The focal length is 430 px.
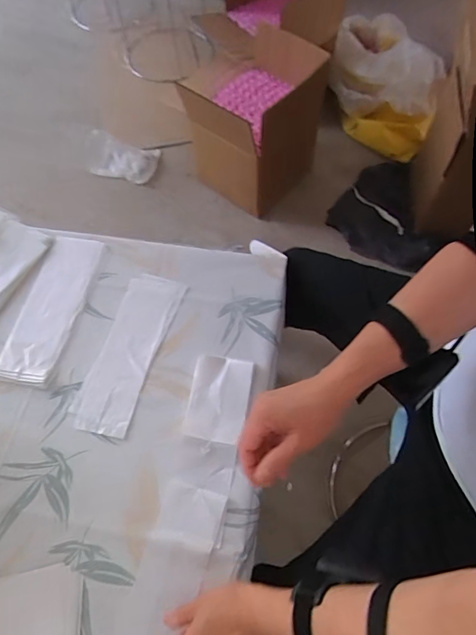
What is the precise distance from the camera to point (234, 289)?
689 mm

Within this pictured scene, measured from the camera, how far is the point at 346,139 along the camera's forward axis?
1404 mm

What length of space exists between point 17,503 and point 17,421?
0.11 meters

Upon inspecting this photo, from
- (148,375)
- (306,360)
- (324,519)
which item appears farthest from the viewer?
(306,360)

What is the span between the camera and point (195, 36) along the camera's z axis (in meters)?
1.62

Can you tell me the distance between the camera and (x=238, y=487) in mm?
554

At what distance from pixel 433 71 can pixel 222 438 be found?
4.150ft

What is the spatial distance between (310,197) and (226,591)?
1.15 m

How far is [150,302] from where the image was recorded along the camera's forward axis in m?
0.68

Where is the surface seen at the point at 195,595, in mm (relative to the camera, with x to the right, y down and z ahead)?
(-49, 321, 500)

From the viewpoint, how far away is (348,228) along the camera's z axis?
4.169 feet

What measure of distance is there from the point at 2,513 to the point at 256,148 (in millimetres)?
951

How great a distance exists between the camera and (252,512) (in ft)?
1.79

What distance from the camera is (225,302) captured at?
0.68 metres

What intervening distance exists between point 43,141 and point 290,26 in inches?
30.24

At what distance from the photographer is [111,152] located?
1.37 metres

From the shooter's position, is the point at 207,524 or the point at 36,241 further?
the point at 36,241

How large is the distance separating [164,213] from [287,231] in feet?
1.27

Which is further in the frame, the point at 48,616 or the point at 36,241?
the point at 36,241

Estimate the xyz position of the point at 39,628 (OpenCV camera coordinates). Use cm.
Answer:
(-22.4, 35.1, 48.8)

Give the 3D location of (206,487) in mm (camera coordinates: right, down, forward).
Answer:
(-41, 217, 554)

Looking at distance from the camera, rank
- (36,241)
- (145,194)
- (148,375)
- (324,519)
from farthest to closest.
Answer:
(145,194) → (324,519) → (36,241) → (148,375)
